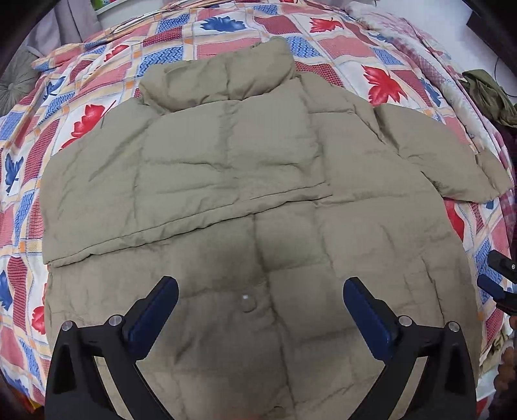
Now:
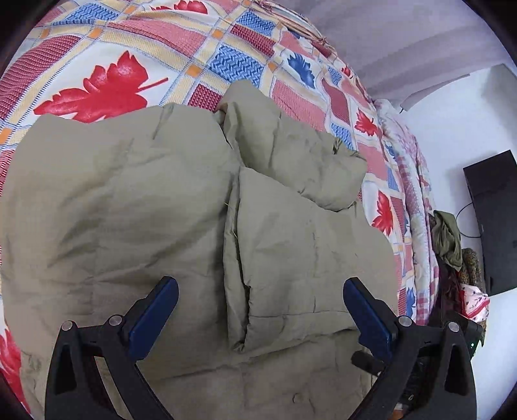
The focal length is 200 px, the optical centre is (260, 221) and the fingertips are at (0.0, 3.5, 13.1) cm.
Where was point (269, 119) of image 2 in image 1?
[157, 74]
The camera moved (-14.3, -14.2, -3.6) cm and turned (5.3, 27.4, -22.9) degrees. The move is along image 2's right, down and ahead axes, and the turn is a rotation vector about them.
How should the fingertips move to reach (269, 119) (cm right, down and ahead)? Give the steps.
Match in image 1: (157, 74)
Lens distortion: too large to triangulate
Depth by eye ~ 18.8 cm
Right of the camera ~ 1.0 cm
Down from the camera ~ -10.5 cm
Offset = (right, down, depth) - fingertips = (1.0, -10.5, 18.8) - (0.0, 3.5, 13.1) = (1.0, -14.0, 5.7) cm
Between the fingers? no
